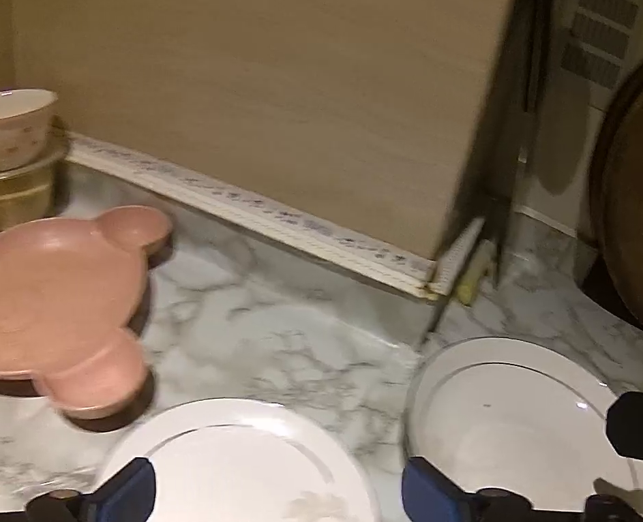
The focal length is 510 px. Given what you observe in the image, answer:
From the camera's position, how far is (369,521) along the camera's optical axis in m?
0.260

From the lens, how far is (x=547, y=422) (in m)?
0.365

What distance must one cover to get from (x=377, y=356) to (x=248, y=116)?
8.52 inches

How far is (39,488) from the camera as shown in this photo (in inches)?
9.65

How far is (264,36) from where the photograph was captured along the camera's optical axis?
1.177ft

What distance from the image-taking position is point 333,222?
40.8 cm

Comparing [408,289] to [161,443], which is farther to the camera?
[408,289]

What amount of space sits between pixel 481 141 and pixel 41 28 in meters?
0.449

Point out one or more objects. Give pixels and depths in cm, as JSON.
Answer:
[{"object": "large white deep plate", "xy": [510, 422], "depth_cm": 36.1}, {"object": "pink bear-shaped plate", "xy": [46, 306], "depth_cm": 37.3}, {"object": "smaller white plate", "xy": [244, 490], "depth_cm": 27.6}, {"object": "beige box", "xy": [251, 60], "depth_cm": 37.4}]

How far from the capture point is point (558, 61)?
48.2 cm

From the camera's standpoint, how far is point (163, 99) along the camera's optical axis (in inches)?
16.82

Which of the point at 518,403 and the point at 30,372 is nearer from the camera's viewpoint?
the point at 30,372

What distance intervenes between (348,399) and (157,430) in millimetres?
138

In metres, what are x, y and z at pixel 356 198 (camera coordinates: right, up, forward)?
(0.027, 0.048, 0.390)

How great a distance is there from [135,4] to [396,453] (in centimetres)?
42.1

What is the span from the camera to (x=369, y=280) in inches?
15.59

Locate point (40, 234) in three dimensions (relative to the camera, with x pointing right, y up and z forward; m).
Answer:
(-0.253, 0.032, 0.417)

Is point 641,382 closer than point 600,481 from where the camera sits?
No
